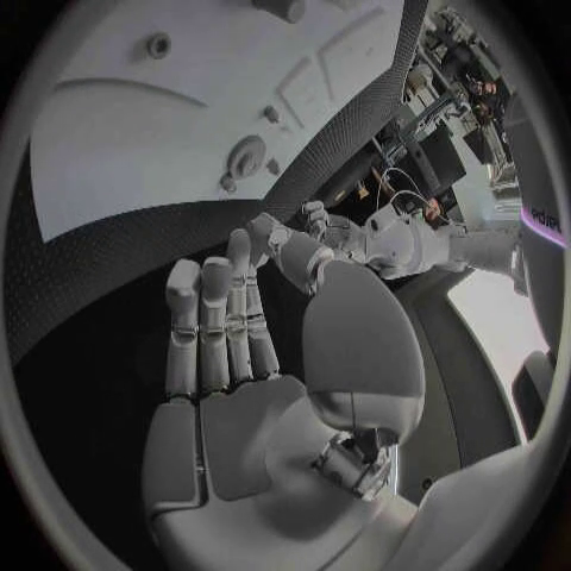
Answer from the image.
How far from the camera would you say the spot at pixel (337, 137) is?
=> 333 mm
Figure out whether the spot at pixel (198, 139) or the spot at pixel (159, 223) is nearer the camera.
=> the spot at pixel (198, 139)
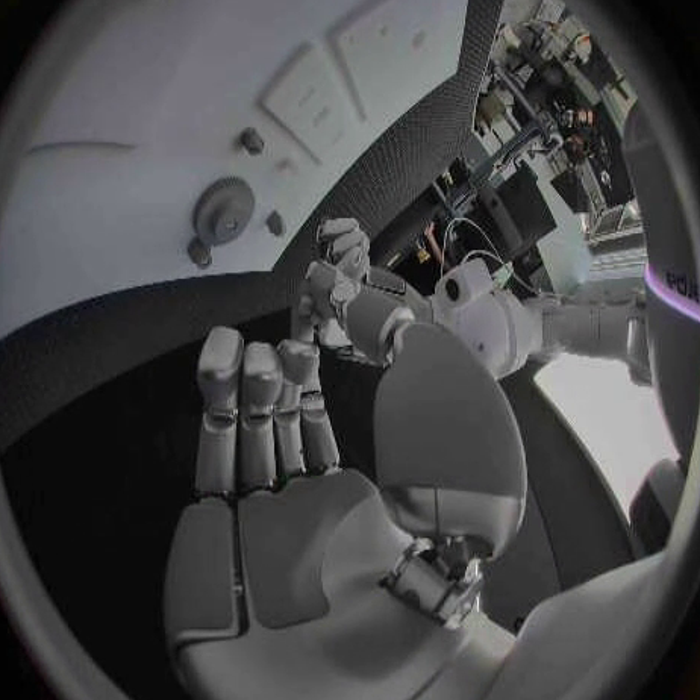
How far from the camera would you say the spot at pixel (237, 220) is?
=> 152 mm
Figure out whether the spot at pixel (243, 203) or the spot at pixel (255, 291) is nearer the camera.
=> the spot at pixel (243, 203)
